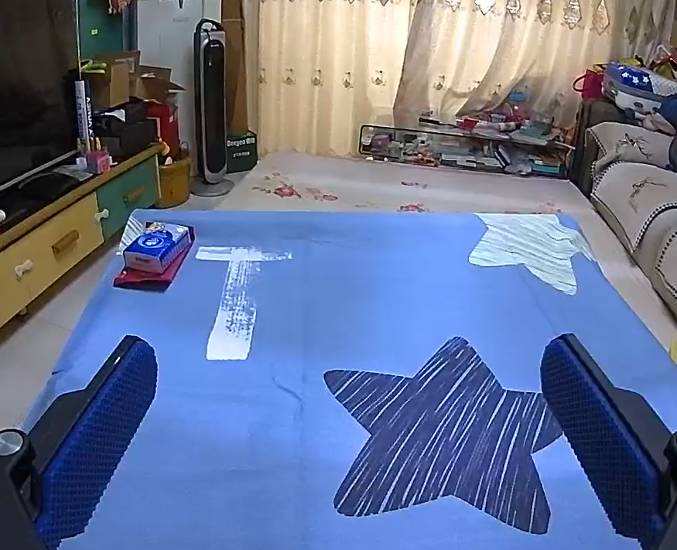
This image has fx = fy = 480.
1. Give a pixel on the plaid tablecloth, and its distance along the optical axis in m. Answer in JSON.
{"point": null, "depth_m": null}
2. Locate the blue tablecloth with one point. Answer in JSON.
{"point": [348, 292]}
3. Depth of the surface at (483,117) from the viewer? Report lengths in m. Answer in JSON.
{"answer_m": 2.74}
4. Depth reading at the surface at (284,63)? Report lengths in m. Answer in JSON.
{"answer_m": 2.85}
